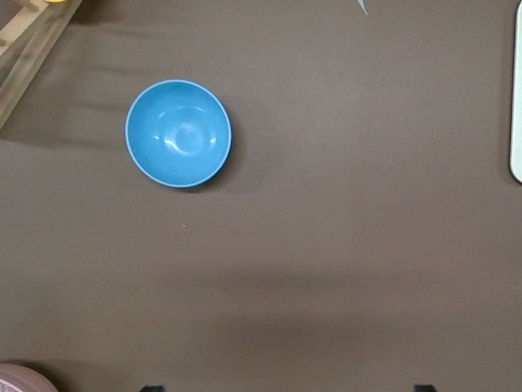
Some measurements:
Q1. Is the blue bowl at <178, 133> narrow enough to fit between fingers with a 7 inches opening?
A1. Yes

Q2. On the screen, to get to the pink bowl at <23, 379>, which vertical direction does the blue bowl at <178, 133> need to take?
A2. Down

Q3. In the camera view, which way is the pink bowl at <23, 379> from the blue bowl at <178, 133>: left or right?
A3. Left

